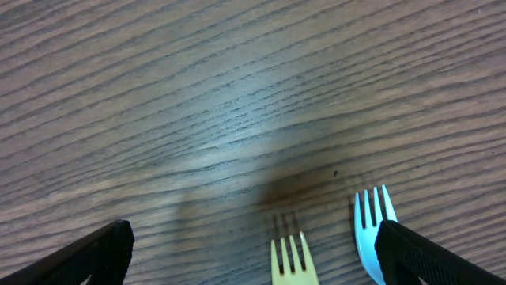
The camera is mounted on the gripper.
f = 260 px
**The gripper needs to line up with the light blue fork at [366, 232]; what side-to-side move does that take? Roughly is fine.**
6 cm to the right

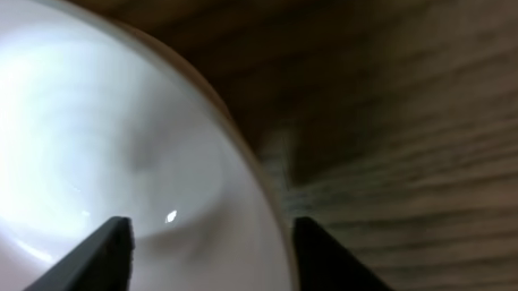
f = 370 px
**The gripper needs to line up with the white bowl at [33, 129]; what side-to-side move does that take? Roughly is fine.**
6 cm to the left

